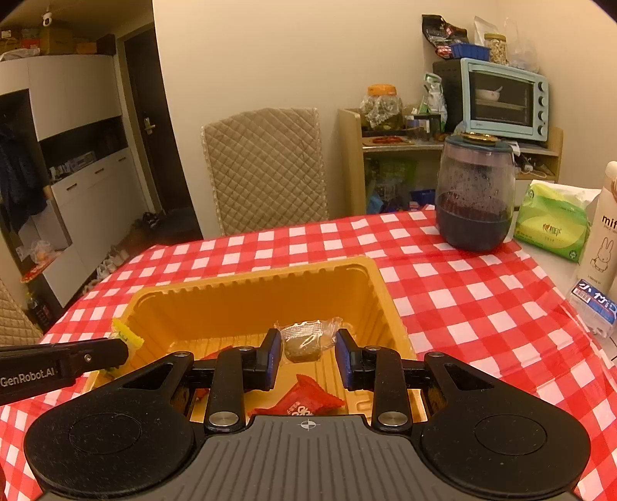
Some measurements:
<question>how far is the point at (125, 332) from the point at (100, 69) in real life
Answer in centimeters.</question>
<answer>roughly 312 centimeters</answer>
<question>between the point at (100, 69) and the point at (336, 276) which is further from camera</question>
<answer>The point at (100, 69), it's more distant.</answer>
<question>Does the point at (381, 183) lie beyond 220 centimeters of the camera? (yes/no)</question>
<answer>No</answer>
